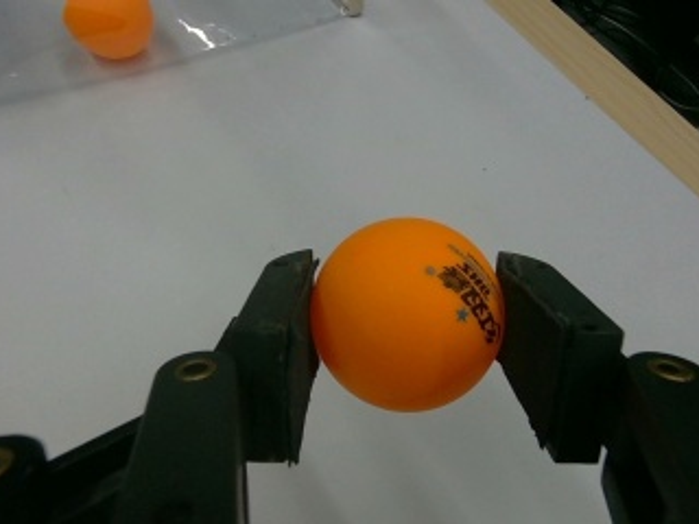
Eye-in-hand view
the orange ping-pong ball at [407, 317], width
Measure in centimetres. Return JSON.
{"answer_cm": 3.6}

Can you tell how far the orange ping-pong ball at [407, 317] is from the camera? Measure in centimetres. Return JSON.
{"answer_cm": 8.1}

